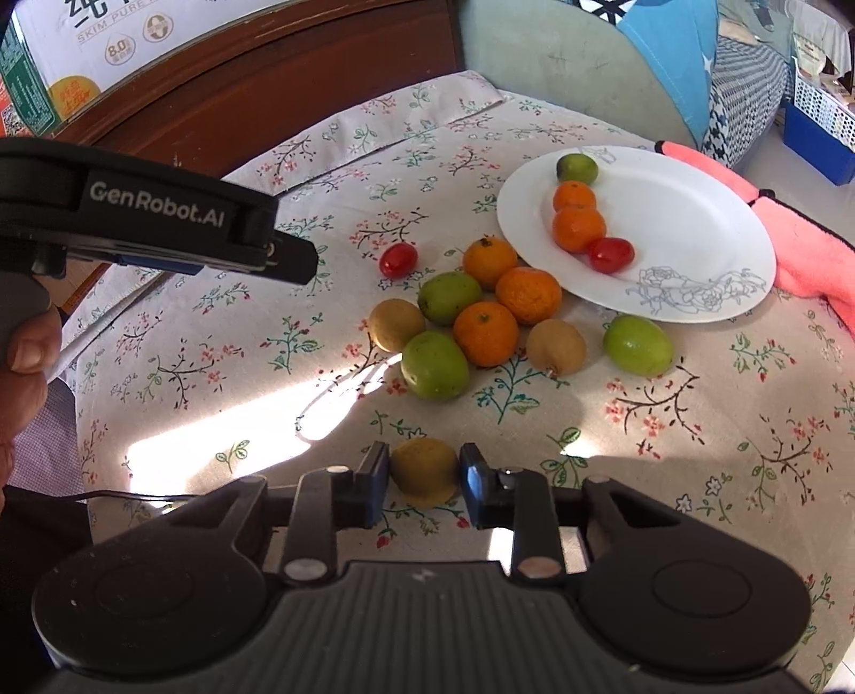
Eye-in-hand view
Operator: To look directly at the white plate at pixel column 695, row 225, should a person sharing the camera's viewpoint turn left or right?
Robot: Right
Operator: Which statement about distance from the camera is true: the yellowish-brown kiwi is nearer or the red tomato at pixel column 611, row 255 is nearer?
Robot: The yellowish-brown kiwi is nearer
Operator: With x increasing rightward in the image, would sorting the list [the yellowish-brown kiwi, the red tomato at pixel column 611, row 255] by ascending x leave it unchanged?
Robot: Yes
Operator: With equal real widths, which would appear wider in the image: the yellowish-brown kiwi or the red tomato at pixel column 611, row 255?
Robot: The yellowish-brown kiwi
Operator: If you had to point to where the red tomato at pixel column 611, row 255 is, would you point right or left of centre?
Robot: Right
